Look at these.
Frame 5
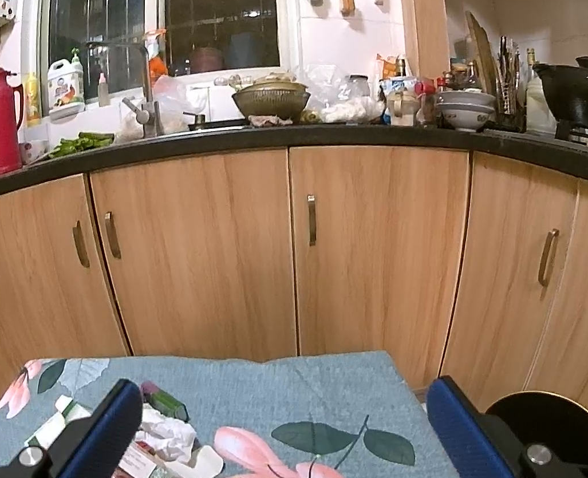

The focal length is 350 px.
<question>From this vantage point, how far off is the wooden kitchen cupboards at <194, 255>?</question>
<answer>74 cm</answer>
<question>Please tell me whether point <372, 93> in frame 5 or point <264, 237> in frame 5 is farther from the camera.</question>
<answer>Point <372, 93> in frame 5</answer>
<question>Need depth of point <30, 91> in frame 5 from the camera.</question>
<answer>105 cm</answer>
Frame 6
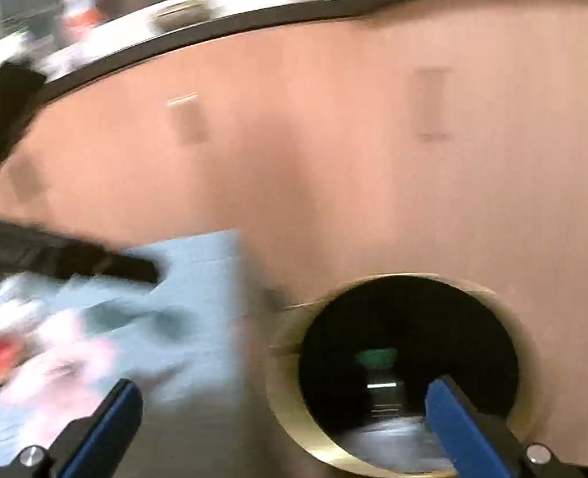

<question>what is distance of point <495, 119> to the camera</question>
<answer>29 cm</answer>
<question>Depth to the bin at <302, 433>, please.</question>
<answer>25 cm</answer>
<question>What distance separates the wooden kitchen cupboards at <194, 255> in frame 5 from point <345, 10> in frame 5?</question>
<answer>101 cm</answer>
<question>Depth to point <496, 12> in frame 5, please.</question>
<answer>110 cm</answer>
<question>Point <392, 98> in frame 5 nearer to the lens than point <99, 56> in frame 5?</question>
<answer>Yep</answer>
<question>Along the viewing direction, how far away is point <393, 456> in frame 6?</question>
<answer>35 cm</answer>
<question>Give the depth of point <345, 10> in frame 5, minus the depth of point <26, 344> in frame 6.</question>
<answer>72 cm</answer>
